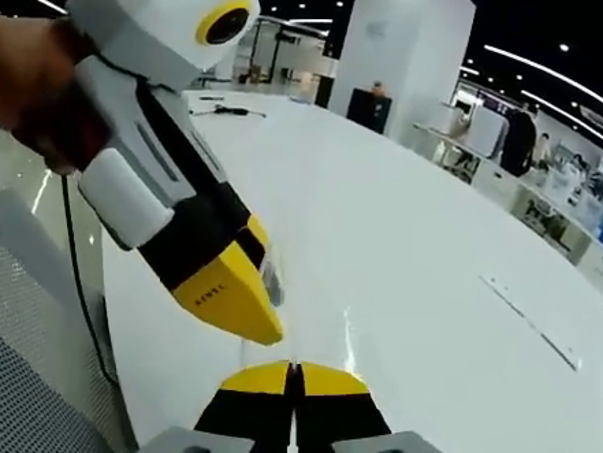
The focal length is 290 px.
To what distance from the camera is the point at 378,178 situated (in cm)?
79.9

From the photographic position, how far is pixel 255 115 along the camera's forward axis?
1.12m

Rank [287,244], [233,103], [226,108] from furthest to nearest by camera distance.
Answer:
[233,103] > [226,108] > [287,244]

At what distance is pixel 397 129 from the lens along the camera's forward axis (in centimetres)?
216.1

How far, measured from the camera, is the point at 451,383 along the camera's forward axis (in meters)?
0.28

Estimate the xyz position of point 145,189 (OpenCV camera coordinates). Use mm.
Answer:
(-52, -12, 86)

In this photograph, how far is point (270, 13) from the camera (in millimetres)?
4700

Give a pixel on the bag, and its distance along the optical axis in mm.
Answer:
(272,268), 143 mm

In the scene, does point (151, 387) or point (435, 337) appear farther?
point (435, 337)

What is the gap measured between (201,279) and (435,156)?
106.33 inches

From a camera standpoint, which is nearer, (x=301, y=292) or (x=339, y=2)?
(x=301, y=292)

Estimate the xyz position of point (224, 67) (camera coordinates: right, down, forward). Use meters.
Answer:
(-1.453, -3.068, 4.894)

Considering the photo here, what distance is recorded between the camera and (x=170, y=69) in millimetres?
109

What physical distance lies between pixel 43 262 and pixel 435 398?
1.439ft

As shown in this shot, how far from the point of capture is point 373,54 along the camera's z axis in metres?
2.10

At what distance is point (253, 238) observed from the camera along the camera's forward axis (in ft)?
0.47

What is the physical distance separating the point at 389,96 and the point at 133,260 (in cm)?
225.4

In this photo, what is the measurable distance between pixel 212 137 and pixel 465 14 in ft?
8.57
